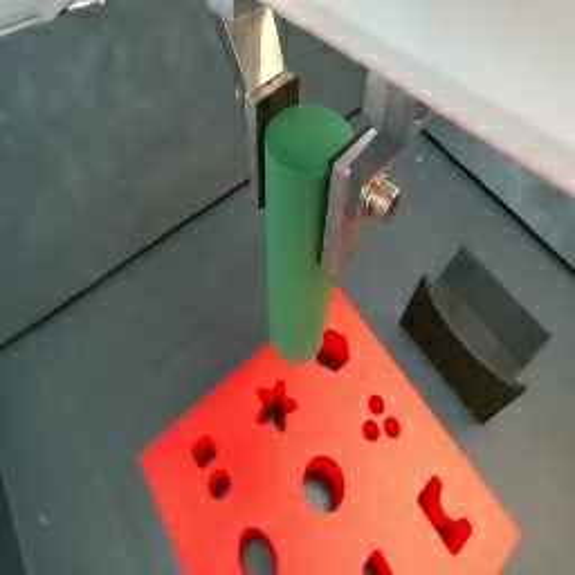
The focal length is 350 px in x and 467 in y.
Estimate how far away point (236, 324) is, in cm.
40.9
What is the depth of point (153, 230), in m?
0.442
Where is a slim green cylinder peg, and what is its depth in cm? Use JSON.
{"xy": [302, 140], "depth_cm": 12.5}
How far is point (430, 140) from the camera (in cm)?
55.7
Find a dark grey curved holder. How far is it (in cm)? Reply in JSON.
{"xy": [461, 347], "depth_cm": 35.1}
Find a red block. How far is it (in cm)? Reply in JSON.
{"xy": [405, 499], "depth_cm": 29.3}
